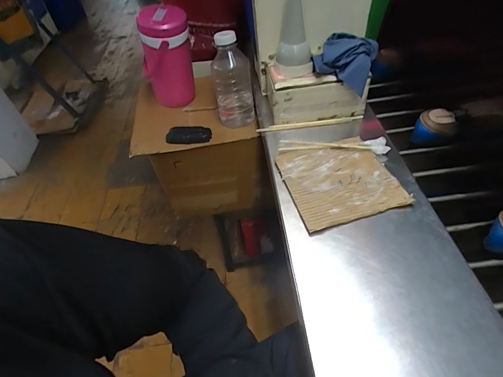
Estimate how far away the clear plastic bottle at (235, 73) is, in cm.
79.9
